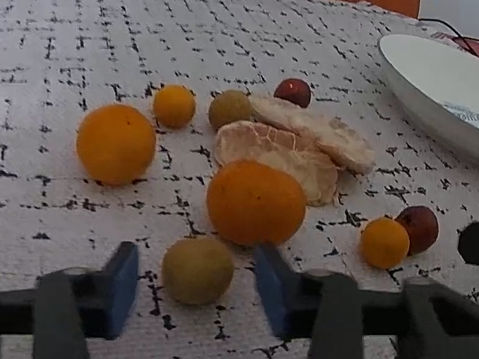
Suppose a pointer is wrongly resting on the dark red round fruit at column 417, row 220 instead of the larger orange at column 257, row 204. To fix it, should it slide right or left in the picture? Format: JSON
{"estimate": "left"}
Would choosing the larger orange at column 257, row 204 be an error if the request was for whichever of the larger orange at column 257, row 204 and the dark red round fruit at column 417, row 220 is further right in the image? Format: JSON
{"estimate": "yes"}
